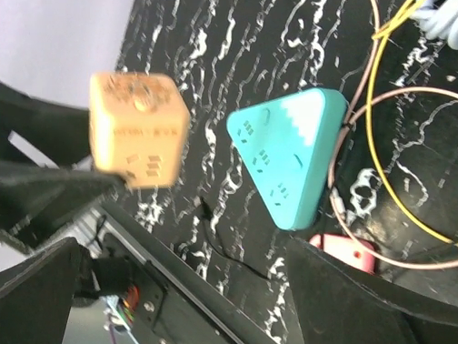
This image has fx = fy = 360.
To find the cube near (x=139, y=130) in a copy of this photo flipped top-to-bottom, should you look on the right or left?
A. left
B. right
A
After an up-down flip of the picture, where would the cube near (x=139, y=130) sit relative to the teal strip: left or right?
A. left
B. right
A
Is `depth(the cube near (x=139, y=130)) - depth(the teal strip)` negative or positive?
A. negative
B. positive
A
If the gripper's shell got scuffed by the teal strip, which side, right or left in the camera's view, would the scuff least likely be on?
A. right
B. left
B
